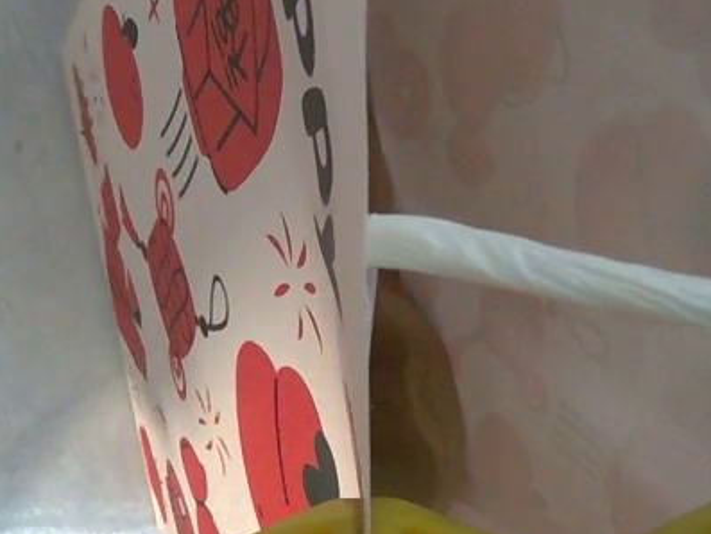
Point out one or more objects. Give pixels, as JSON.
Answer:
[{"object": "twisted white handle", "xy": [658, 298]}]

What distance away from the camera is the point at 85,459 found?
29.6 centimetres

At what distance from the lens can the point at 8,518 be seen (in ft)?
0.93

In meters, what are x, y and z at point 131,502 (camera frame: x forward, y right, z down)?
(0.305, -0.097, 0.102)

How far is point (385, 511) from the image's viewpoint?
0.08 meters

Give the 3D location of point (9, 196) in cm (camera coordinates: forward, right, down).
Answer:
(28.2, -13.8, -2.8)

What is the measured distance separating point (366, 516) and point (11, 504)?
25.7 cm

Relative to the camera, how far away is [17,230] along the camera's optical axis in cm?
28.3

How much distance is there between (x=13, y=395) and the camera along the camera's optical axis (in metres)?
0.28

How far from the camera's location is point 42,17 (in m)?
0.28

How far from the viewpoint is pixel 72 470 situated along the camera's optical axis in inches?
11.58

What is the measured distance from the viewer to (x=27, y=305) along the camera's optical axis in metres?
0.28
